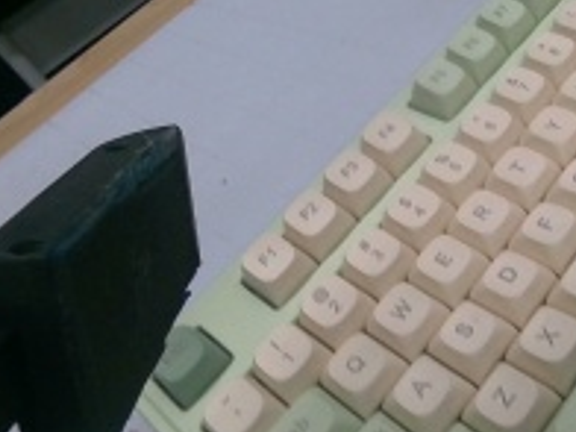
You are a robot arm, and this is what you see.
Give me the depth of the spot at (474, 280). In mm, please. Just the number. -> 171
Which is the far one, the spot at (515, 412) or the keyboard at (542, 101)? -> keyboard at (542, 101)
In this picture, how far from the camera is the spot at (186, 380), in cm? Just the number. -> 18.5
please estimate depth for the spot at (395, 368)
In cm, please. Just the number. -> 16.4
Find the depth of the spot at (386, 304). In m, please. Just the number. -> 0.174
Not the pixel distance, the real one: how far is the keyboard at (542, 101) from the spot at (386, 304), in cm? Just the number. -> 8.6
